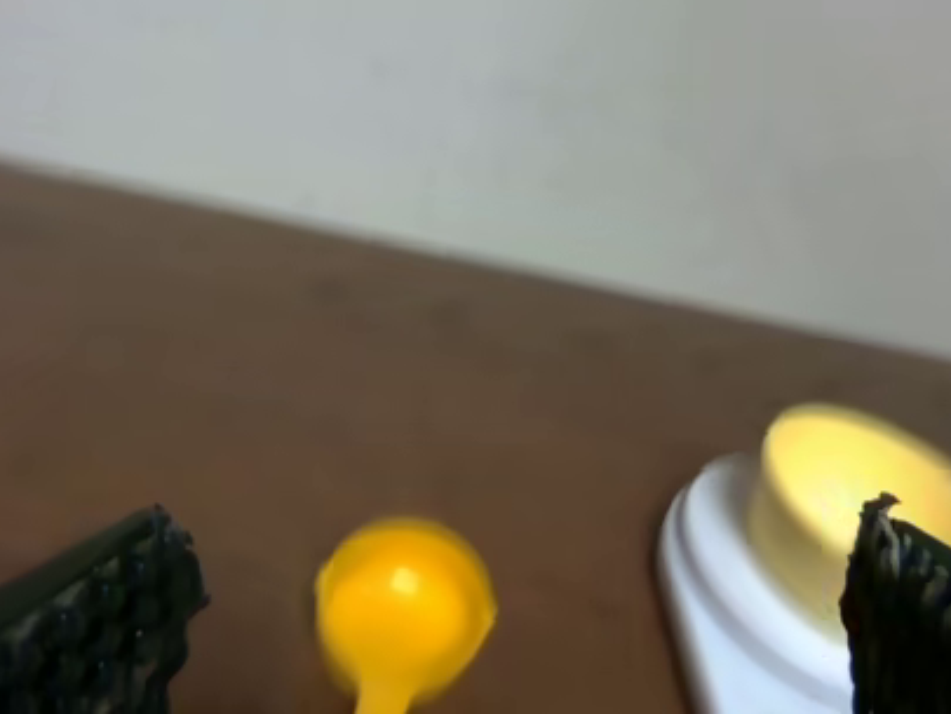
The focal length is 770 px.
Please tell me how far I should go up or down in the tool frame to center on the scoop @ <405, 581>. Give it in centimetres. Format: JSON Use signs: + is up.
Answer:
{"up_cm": -17.2}
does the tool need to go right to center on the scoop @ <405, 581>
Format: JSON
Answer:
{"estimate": false}
